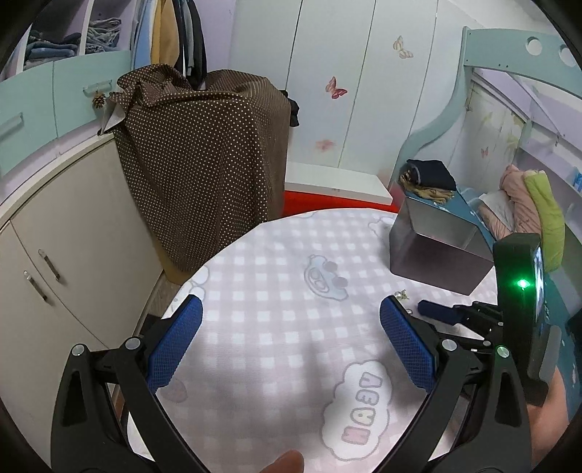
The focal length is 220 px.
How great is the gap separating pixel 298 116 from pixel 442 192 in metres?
0.955

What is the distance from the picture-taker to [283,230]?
0.992 ft

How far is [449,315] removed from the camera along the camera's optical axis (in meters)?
0.174

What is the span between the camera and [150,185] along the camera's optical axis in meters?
0.634

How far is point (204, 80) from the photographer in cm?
90.0

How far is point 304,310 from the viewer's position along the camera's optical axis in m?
0.211

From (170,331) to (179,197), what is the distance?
66.5cm

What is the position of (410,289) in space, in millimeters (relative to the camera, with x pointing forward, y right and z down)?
(244, 148, 69)

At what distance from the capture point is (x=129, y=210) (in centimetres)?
63.6

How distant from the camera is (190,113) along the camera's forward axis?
483mm

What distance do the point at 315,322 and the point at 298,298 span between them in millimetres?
32

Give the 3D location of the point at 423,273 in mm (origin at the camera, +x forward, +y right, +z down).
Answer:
(244, 167, 50)

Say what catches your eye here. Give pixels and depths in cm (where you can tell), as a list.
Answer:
- tin [437,255]: 22.3 cm
- earring [402,295]

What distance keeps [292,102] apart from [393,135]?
0.661 meters

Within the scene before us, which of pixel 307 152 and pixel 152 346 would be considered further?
pixel 307 152

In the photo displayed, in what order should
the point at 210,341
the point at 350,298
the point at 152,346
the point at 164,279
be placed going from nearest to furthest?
1. the point at 152,346
2. the point at 210,341
3. the point at 350,298
4. the point at 164,279

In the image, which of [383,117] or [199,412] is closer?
[199,412]

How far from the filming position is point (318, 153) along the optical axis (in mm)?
1298
